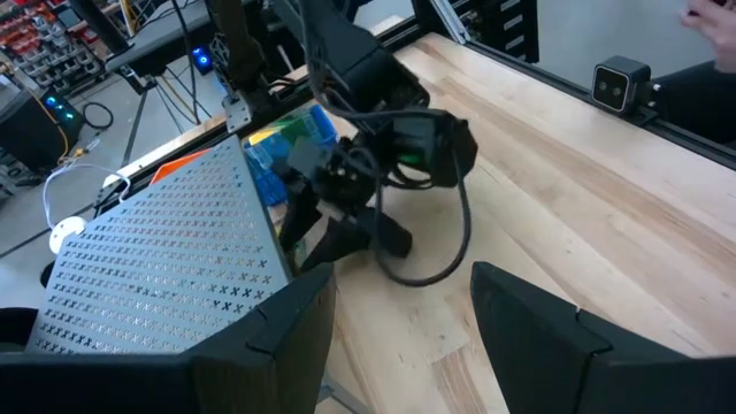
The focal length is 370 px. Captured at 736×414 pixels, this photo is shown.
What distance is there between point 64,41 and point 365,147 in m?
6.553

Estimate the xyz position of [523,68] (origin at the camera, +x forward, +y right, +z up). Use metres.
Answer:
(0.535, 0.220, 0.205)

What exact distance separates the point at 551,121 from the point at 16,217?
4.562 metres

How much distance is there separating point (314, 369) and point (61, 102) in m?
5.248

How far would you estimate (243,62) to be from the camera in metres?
0.631

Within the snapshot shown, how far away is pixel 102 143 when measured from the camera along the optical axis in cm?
384.9

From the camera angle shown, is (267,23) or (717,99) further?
(267,23)

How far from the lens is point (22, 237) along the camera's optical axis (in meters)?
3.056

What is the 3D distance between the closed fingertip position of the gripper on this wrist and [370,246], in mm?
306

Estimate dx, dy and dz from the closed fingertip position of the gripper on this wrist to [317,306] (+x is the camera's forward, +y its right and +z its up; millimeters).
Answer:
(-27, -22, -2)

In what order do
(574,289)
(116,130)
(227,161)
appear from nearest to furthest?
(574,289) < (227,161) < (116,130)

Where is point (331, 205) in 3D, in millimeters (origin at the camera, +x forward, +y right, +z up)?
(389, -41, 5)

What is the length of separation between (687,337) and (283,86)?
0.730 metres

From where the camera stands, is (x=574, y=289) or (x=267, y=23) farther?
(x=267, y=23)

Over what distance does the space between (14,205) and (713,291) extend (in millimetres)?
5009

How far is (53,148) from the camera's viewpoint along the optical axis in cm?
377.9

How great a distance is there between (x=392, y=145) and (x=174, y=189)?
0.228 m

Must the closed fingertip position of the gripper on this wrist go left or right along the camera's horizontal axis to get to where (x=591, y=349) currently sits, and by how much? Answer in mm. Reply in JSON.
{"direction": "right", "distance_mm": 26}

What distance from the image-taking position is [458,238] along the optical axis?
0.380 meters

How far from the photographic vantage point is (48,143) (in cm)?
374.2

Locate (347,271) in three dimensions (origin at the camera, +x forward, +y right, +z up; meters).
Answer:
(0.406, -0.025, -0.067)

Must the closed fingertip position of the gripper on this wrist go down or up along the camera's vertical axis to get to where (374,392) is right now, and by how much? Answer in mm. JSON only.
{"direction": "down", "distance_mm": 133}

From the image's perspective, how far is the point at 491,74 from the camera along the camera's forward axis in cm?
55.4

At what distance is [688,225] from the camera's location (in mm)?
305

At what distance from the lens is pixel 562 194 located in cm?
36.8

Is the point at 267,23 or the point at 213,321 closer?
the point at 213,321

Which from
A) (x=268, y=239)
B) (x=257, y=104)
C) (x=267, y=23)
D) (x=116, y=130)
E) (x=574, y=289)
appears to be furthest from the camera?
(x=116, y=130)
